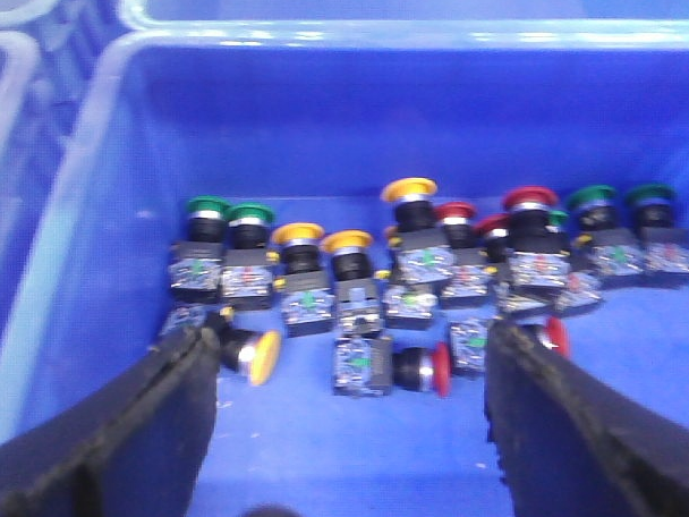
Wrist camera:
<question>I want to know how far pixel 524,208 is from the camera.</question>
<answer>39.9cm from the camera.</answer>
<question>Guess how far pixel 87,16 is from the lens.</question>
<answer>40.0cm from the camera.</answer>
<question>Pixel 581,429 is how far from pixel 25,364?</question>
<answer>About 22.5cm.</answer>
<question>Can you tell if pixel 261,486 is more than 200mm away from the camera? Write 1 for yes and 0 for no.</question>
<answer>1</answer>
